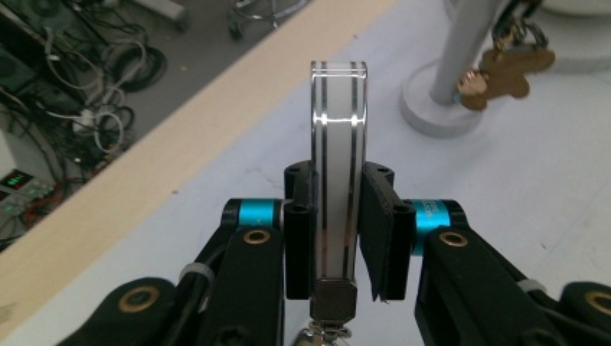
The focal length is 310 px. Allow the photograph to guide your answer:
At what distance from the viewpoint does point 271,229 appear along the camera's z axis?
0.237ft

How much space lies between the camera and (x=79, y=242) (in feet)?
0.834

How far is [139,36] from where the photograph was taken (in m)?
1.321

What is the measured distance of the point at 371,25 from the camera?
27.5cm

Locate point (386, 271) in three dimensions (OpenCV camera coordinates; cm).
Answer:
(2.0, 2.4, 7.6)

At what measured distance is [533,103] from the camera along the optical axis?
219 mm

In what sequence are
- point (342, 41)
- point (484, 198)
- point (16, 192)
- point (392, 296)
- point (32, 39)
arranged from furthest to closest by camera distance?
point (32, 39) > point (16, 192) > point (342, 41) > point (484, 198) > point (392, 296)

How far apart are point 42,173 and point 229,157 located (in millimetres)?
1148

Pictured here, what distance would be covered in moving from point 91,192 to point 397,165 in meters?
0.262

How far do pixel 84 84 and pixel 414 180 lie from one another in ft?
4.753

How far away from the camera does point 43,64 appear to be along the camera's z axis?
3.622ft

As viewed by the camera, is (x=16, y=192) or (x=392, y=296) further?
(x=16, y=192)

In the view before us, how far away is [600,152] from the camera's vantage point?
0.198 m

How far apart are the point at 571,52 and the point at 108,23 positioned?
5.423 ft

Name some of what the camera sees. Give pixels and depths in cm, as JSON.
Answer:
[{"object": "brown figure-shaped charm", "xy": [505, 68], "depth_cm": 16.9}, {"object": "flat white tag", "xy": [339, 179], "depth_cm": 8.9}]

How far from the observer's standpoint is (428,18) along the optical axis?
0.267 m

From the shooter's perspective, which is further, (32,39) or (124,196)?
(32,39)

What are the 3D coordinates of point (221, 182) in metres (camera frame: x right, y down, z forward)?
(-0.063, 0.008, 0.236)
